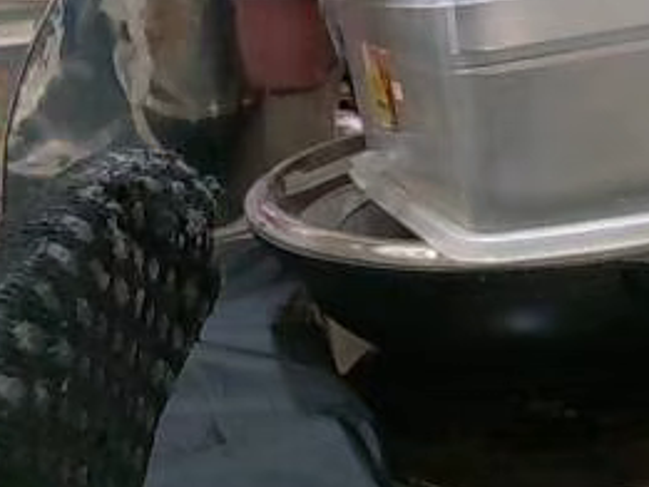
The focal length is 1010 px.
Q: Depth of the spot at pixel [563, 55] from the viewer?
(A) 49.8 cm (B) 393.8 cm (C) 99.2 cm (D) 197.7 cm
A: (A) 49.8 cm
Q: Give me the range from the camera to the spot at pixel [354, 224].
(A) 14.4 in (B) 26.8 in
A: (B) 26.8 in
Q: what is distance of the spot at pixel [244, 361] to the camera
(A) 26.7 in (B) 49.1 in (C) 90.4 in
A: (A) 26.7 in
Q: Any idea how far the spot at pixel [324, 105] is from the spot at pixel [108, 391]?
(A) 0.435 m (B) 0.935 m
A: (B) 0.935 m
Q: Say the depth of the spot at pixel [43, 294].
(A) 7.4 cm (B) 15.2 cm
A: (A) 7.4 cm
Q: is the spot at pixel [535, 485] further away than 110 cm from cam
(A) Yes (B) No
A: (B) No
